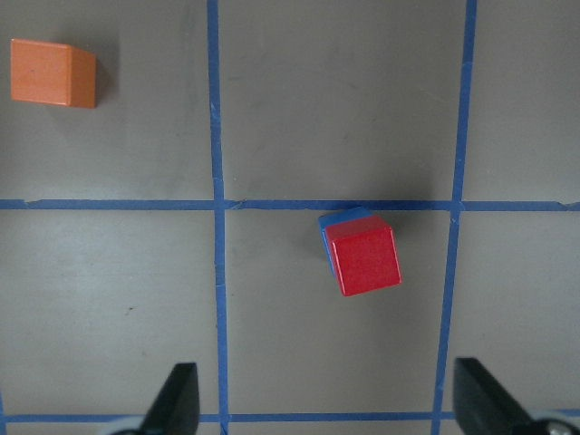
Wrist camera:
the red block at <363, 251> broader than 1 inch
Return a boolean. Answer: true
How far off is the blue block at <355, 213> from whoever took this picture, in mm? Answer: 396 millimetres
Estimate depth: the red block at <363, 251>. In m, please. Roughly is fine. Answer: 0.33 metres
